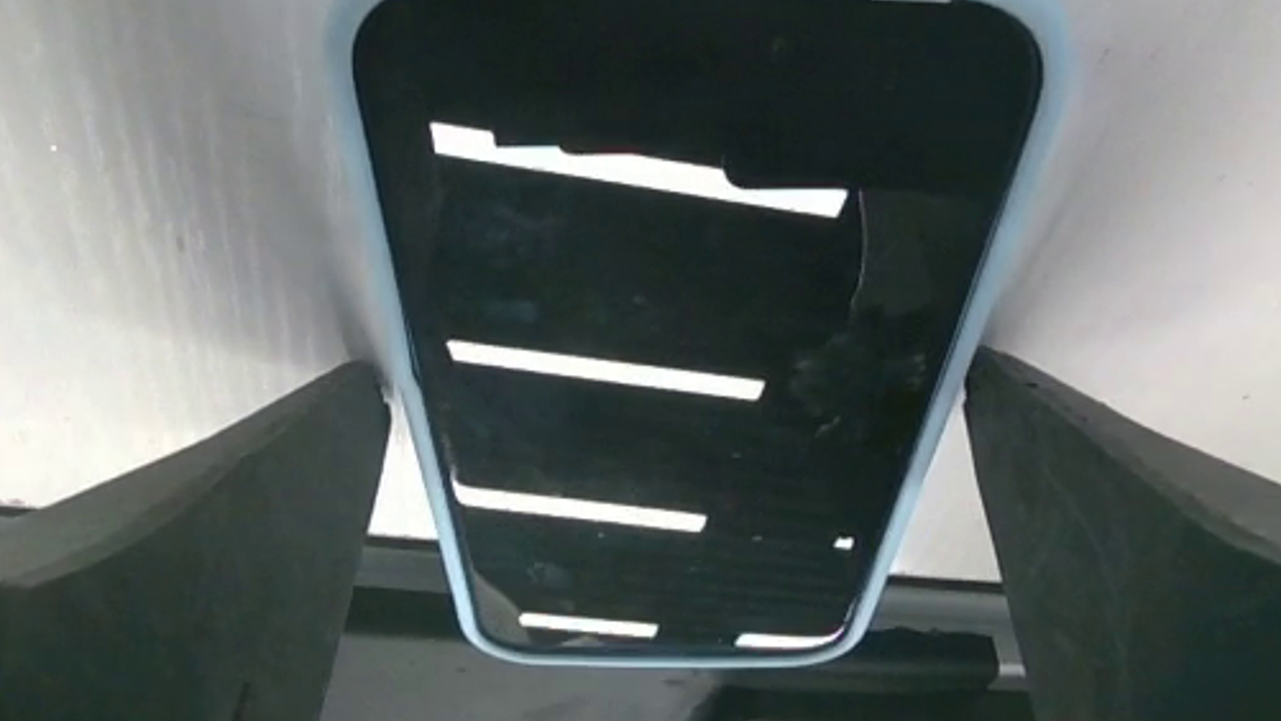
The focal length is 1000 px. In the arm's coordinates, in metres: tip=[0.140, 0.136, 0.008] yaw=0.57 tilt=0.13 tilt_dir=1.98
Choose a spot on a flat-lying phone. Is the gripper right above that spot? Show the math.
Flat-lying phone: pixel (694, 308)
Going straight down, the gripper lands at: (674, 374)
Offset right in the picture ≈ 0.003 m
Offset up in the picture ≈ 0.025 m
Picture right, in the arm's axes = (cos(yaw), sin(yaw)) = (cos(0.57), sin(0.57)) = (0.842, 0.540)
Picture up, in the arm's axes = (-sin(yaw), cos(yaw)) = (-0.540, 0.842)
Move = offset right · picture right + offset up · picture up = 0.003 · (0.842, 0.540) + 0.025 · (-0.540, 0.842) = (-0.011, 0.023) m
Target = tip + move = (0.140, 0.136) + (-0.011, 0.023) = (0.129, 0.159) m
Length of the move = √((-0.011)² + 0.023²) = 0.025 m
Lined up (within 0.02 m)? 0.025 ≥ 0.02, so no
